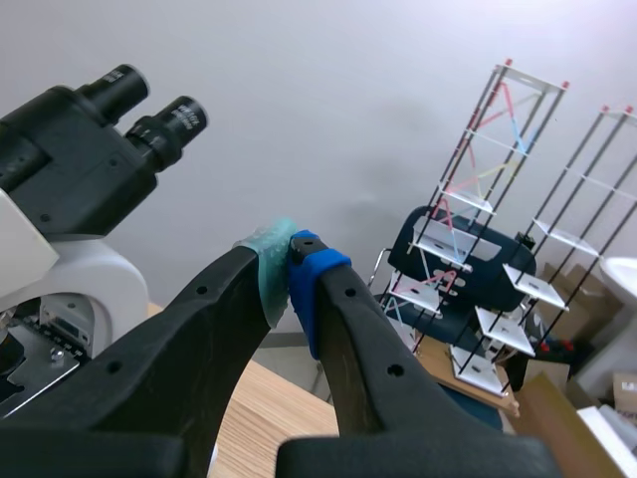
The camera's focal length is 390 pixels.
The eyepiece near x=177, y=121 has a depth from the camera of 0.27 metres.
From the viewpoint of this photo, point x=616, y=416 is 1.54 metres away.
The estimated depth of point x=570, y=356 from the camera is 1.89 metres.
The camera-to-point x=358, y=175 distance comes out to 1.32 metres.
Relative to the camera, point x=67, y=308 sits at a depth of 0.29 metres.
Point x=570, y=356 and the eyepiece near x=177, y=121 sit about 2.19 metres from each other.
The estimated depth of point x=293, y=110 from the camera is 1.14 metres.
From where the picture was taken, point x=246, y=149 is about 1.16 metres away.
